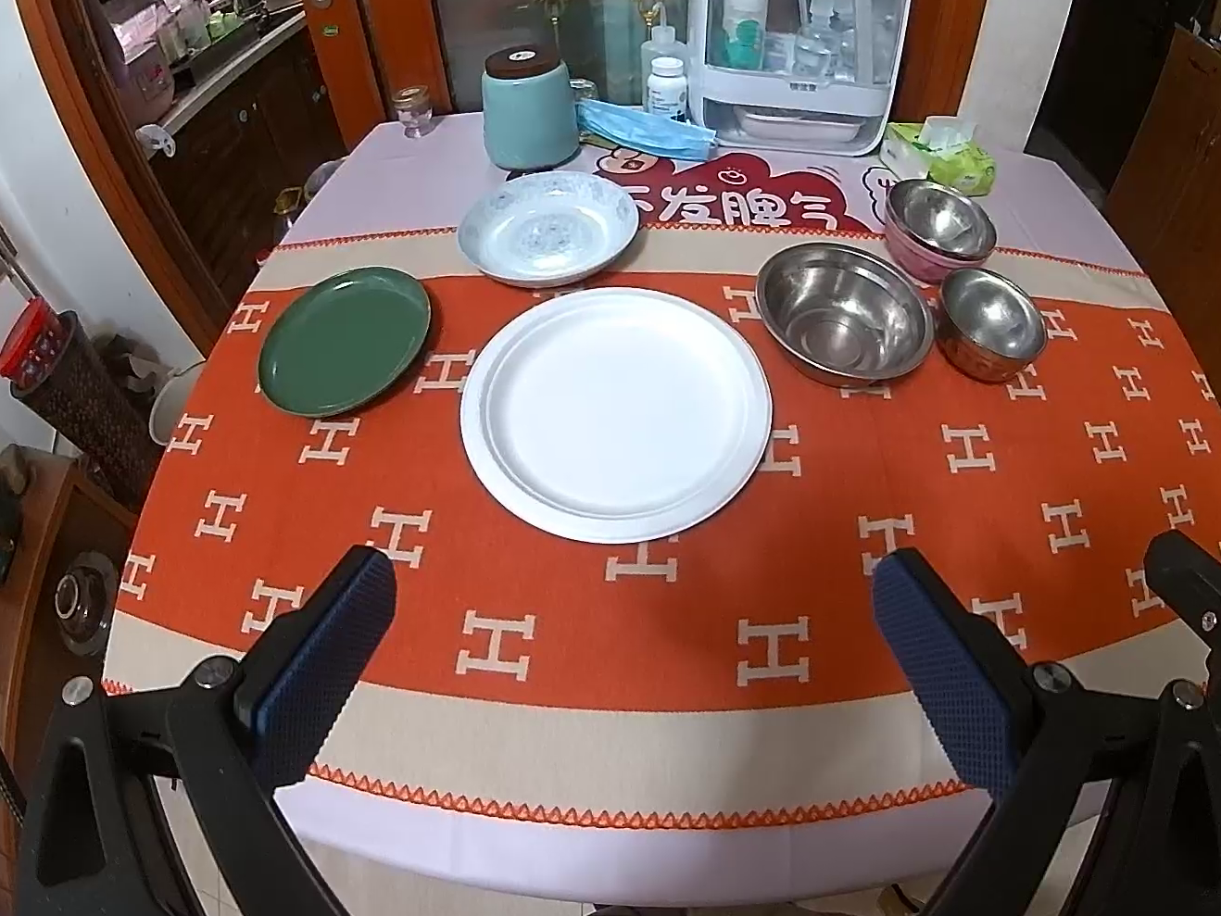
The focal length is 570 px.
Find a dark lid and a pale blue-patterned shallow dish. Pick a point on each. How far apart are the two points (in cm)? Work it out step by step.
Dark lid: pixel (516, 61), depth ≈ 56.0 cm
Pale blue-patterned shallow dish: pixel (547, 229), depth ≈ 56.1 cm
Difference in the image plane ≈ 21.2 cm
Depth difference = 56.1 - 56.0 = 0.1 cm
Distance = sqrt(difference in the image plane^2 + depth difference^2) = sqrt(21.2^2 + 0.1^2) = 21.2 cm
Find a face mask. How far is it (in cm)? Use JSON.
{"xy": [623, 124], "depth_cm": 64.5}
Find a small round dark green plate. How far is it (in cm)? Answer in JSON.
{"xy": [335, 350], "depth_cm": 47.5}
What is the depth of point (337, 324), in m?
0.490
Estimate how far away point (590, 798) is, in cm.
26.8
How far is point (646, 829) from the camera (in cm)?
25.6
